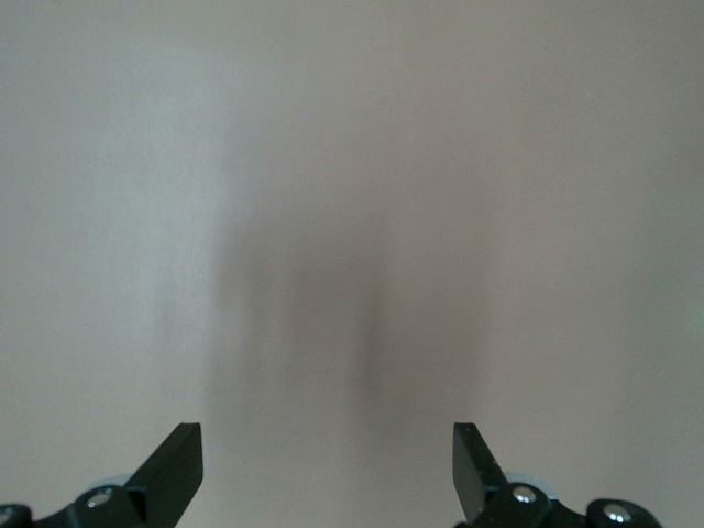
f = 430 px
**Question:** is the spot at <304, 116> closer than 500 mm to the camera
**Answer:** Yes

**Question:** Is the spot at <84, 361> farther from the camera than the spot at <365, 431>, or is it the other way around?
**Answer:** The spot at <365, 431>, I'd say.

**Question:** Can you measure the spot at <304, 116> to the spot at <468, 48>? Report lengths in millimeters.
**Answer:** It's about 159 mm.

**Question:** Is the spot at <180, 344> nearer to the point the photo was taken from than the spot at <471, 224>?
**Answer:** Yes

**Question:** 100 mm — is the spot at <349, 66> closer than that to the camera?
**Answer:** No

